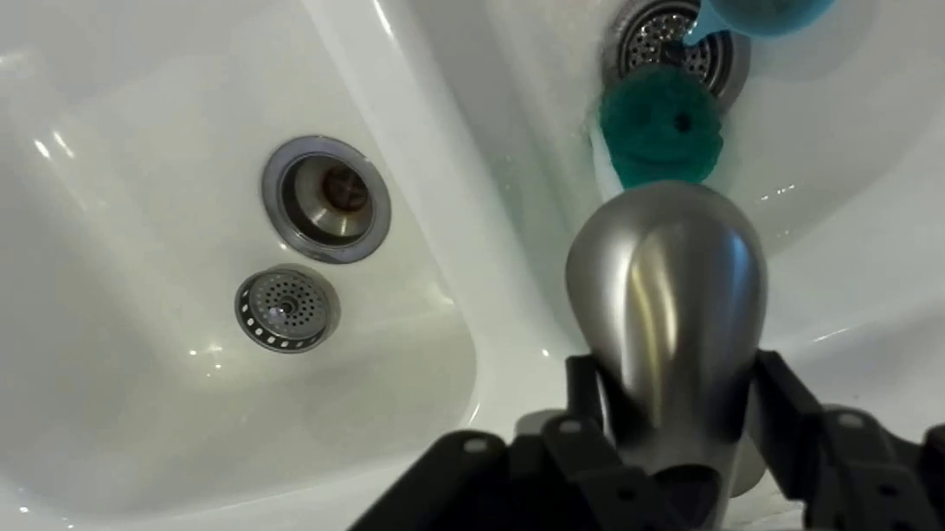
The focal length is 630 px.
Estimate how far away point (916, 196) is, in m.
0.445
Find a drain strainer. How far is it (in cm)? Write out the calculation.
Location: (282, 299)
Endpoints: (236, 310), (331, 310)
Apparent span = 331 - 236 = 95 px
Real span ≈ 8.3 cm
Depth = focal length × real span / apparent span = 630 × 8.3 / 95 = 55.0 cm
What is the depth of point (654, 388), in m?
0.151
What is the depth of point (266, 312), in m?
0.581
